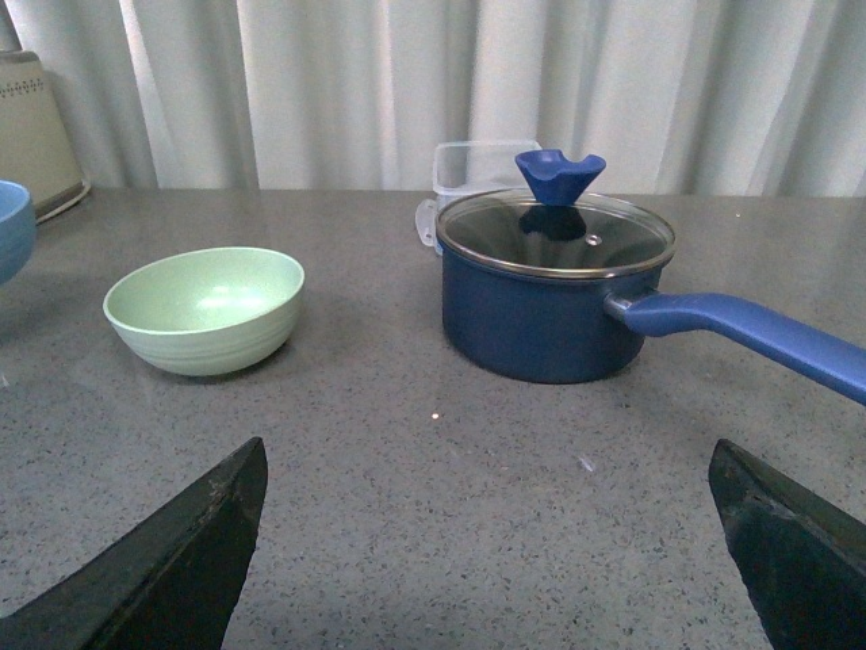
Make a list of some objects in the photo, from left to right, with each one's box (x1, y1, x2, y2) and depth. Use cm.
- blue cup: [0, 180, 37, 284]; 38.2 cm
- beige container: [0, 51, 89, 219]; 66.2 cm
- white curtain: [7, 0, 866, 196]; 70.0 cm
- light green bowl: [103, 248, 304, 376]; 44.3 cm
- clear plastic container: [415, 139, 541, 255]; 74.9 cm
- dark blue pot: [442, 244, 662, 383]; 35.2 cm

